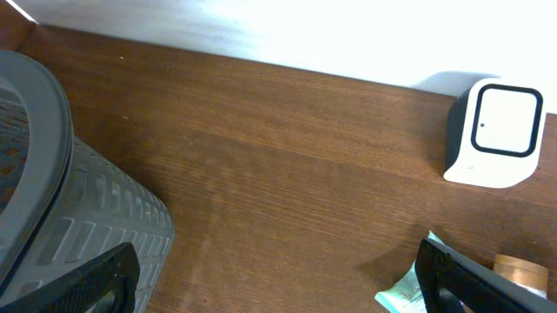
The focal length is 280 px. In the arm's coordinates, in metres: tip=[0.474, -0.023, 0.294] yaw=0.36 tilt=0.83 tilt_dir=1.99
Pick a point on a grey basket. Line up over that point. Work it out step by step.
Grey basket: pixel (80, 205)
Spot straight below the gripper: (291, 264)
Gap right in the picture ≈ -0.138 m
Gap up in the picture ≈ 0.034 m
Picture right, in the arm's axes = (cos(yaw), sin(yaw)) = (cos(0.36), sin(0.36)) = (0.936, 0.352)
Picture up, in the arm's axes = (-sin(yaw), cos(yaw)) = (-0.352, 0.936)
Move = gap right · picture right + gap up · picture up = -0.138 · (0.936, 0.352) + 0.034 · (-0.352, 0.936) = (-0.141, -0.017) m
New position = tip + move = (0.474, -0.023) + (-0.141, -0.017) = (0.333, -0.040) m
Length of the move = √((-0.141)² + (-0.017)²) = 0.142 m
Already lined up (within 0.02 m)? 0.142 ≥ 0.02, so no
